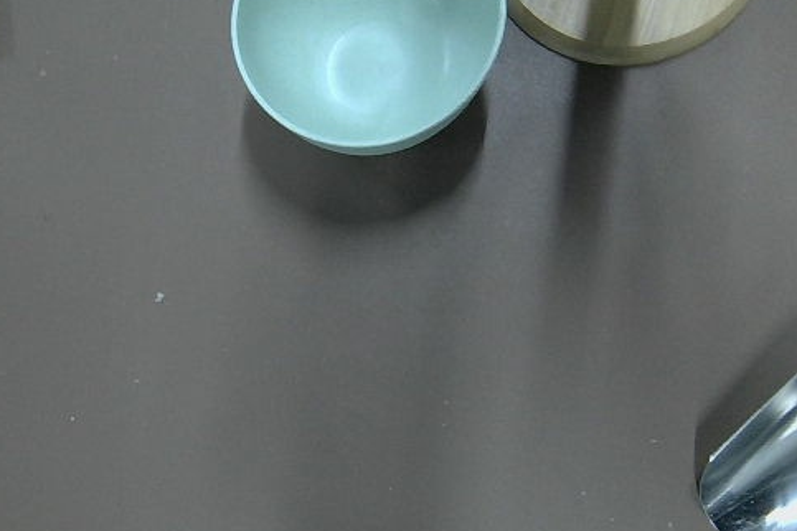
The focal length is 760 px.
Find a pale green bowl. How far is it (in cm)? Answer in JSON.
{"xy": [362, 53], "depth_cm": 42.0}
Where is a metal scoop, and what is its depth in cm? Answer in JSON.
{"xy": [787, 488], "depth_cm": 36.3}
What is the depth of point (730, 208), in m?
0.392
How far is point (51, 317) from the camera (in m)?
0.437
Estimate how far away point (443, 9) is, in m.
0.405
